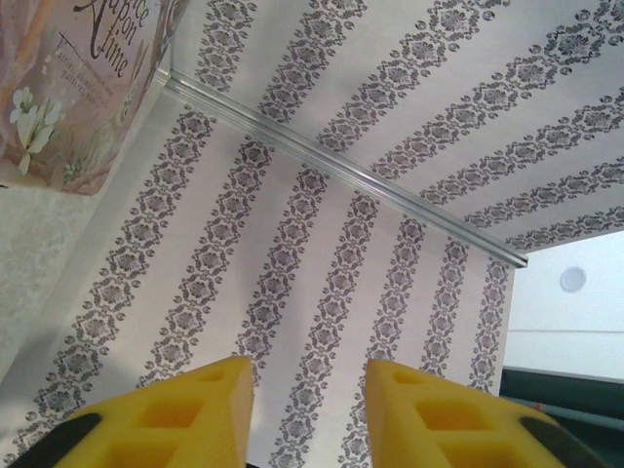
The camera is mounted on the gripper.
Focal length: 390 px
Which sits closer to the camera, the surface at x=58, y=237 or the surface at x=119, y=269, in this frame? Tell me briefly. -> The surface at x=58, y=237 is the nearer one.
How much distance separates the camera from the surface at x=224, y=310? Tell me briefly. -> Depth: 720 millimetres.
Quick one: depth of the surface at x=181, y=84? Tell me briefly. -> About 750 millimetres from the camera.
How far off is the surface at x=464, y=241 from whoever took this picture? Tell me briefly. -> Approximately 962 millimetres.
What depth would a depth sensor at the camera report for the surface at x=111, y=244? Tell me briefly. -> The surface at x=111, y=244 sits about 670 millimetres away.
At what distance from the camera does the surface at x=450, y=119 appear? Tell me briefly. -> Roughly 642 millimetres from the viewpoint.
